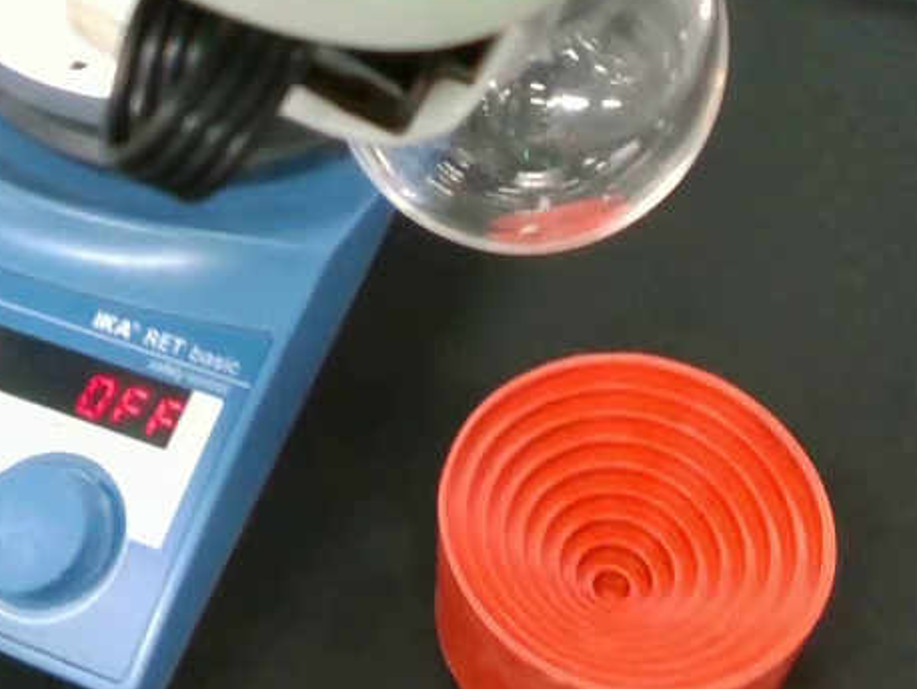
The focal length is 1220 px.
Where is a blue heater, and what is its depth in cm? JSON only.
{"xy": [41, 431], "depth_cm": 31.5}
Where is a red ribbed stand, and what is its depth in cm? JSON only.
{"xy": [637, 559], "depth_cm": 33.4}
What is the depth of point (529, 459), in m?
0.323
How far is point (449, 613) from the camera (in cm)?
30.5
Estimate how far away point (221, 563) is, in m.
0.318
